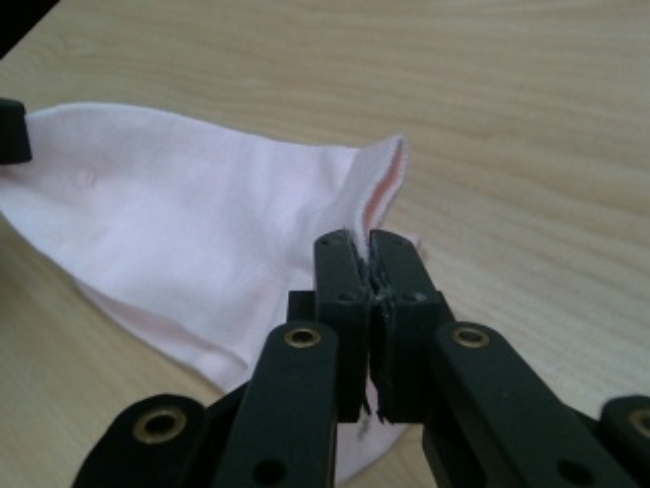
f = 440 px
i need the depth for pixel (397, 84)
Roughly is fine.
Its depth is about 23 cm.

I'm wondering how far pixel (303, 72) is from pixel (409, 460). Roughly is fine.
Approximately 21 cm.

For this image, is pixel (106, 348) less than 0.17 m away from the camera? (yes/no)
no

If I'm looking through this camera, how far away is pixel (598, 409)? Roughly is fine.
13 cm.

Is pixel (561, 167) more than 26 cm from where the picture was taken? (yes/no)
no

